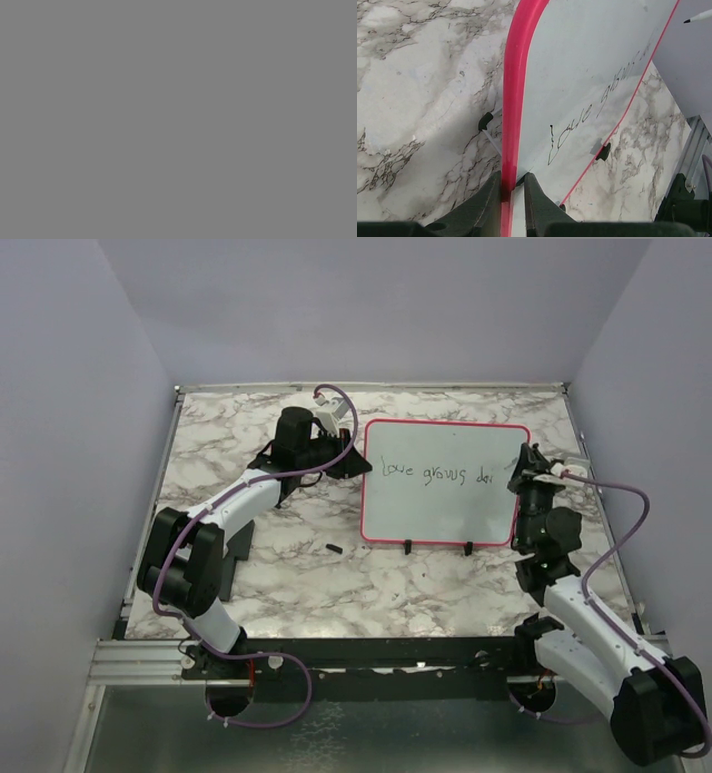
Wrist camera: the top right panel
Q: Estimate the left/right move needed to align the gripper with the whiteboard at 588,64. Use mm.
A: 43mm right
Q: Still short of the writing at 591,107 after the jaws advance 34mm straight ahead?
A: yes
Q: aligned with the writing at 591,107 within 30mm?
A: no
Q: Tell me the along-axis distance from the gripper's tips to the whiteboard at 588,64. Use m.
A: ~0.049m
